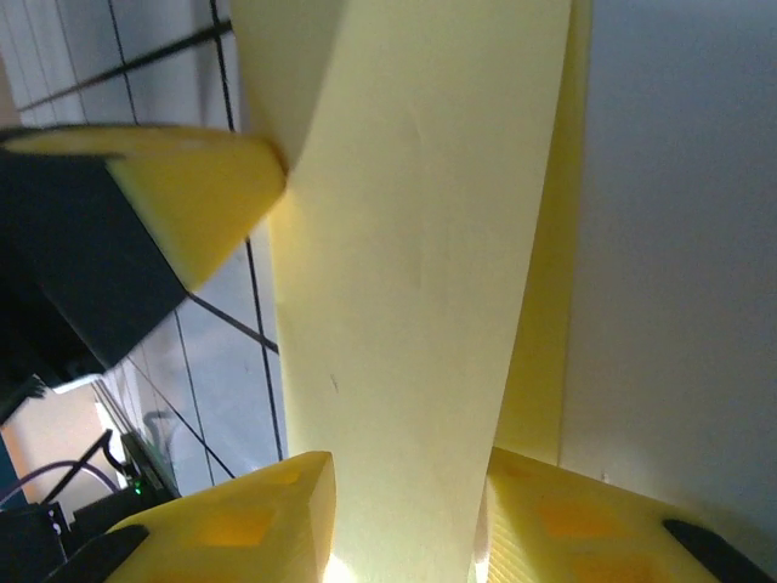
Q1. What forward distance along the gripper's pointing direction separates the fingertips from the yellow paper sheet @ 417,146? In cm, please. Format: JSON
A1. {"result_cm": 2.8}

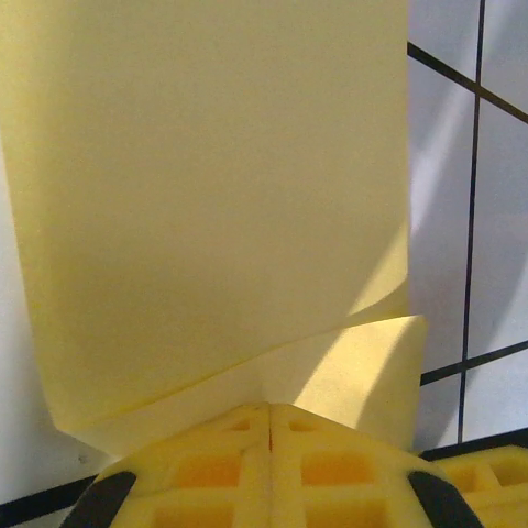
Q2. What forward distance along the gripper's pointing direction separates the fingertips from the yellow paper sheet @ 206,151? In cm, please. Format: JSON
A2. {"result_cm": 1.5}

